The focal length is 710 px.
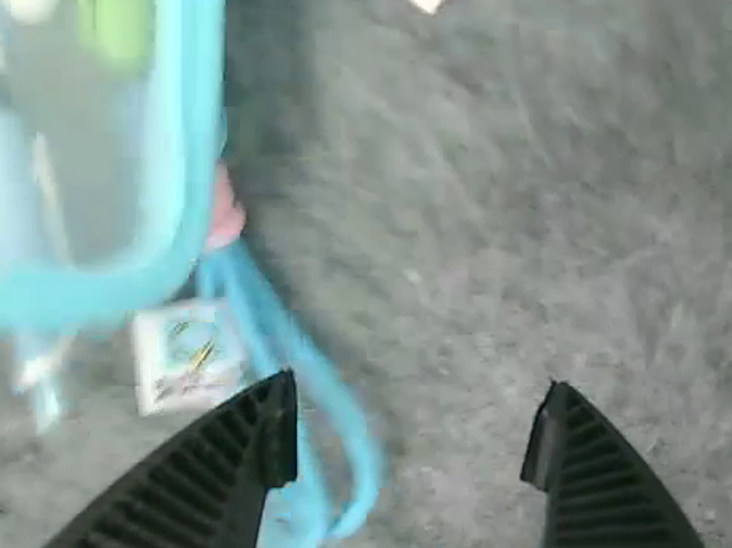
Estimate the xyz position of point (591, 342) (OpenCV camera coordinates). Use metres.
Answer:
(0.065, 0.020, 0.208)

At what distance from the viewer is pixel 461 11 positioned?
0.599 ft

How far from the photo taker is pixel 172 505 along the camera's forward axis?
0.096m

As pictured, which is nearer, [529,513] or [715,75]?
[715,75]

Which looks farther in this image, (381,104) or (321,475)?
(321,475)

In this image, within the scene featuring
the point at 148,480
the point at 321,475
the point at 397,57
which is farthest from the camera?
the point at 321,475

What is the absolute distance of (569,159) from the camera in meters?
0.193

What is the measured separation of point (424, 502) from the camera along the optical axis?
22.4 cm

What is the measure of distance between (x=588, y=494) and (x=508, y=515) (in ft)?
0.441

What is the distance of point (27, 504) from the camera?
0.222 m

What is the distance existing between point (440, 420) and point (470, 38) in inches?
4.28

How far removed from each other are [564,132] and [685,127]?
0.104ft

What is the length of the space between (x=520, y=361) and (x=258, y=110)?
0.337 feet

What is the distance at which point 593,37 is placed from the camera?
18.5 cm

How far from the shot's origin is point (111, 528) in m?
0.091

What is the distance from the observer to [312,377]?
20.9 centimetres

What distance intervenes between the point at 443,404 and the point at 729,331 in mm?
84

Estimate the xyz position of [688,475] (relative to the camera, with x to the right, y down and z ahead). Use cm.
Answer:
(9.9, 6.2, 22.1)

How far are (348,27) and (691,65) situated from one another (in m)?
0.089

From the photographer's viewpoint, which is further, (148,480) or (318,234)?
(318,234)

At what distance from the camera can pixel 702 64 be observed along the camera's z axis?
0.187 metres

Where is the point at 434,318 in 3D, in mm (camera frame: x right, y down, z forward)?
(20, 13, 206)

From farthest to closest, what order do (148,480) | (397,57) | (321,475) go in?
(321,475), (397,57), (148,480)
